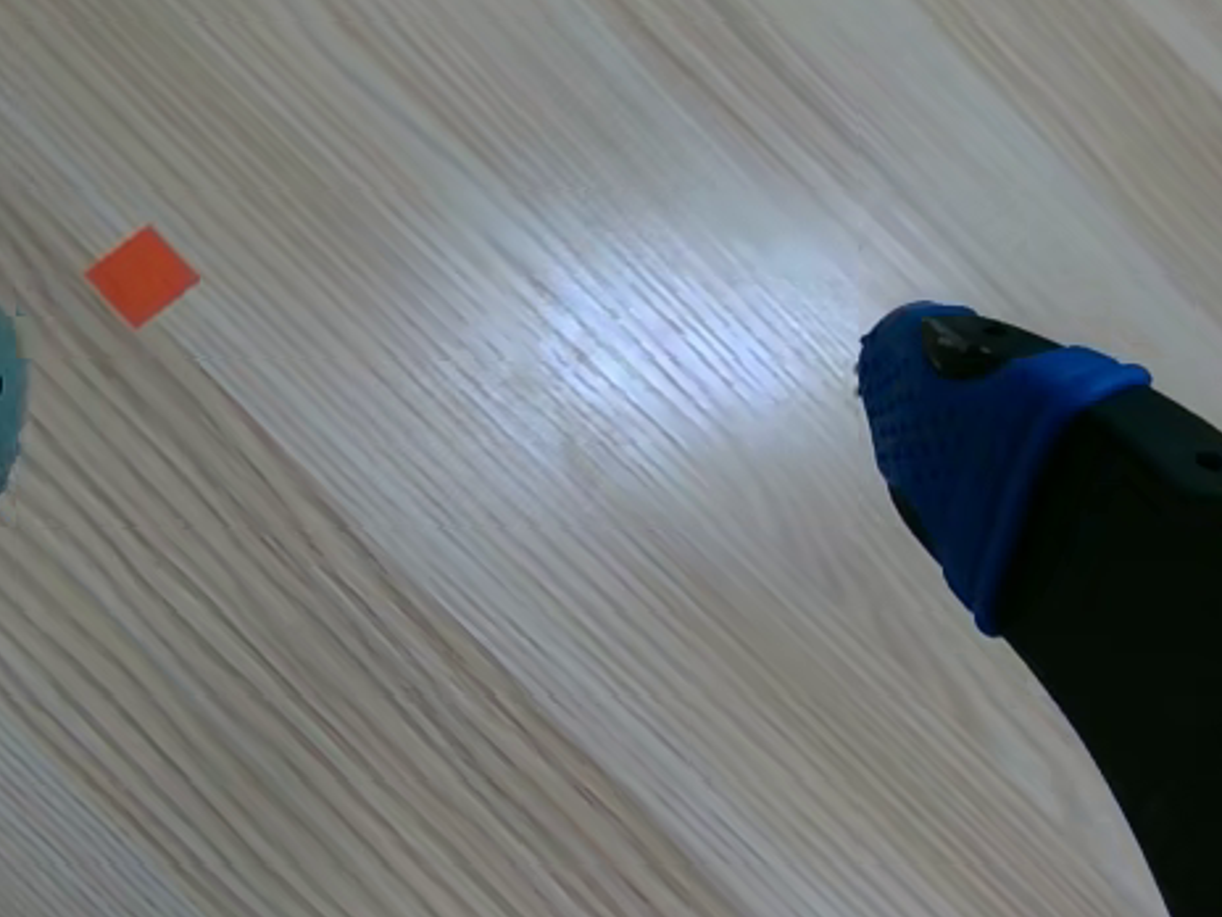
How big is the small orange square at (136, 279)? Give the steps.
True size ≈ 1.9 cm
Endpoints: (110, 301), (171, 251)
Size in the image = √((171 − 110)² + (301 − 251)²) = 79 px
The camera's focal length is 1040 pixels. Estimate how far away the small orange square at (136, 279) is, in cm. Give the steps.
Depth = focal length × true size / size in the image = 1040 × 1.9 / 79 = 25.0 cm
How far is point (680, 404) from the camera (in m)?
0.29
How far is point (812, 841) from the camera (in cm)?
27.3
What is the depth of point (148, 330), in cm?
25.4
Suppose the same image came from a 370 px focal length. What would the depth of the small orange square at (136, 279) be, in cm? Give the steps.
Depth = focal length × true size / size in the image = 370 × 1.9 / 79 = 8.9 cm
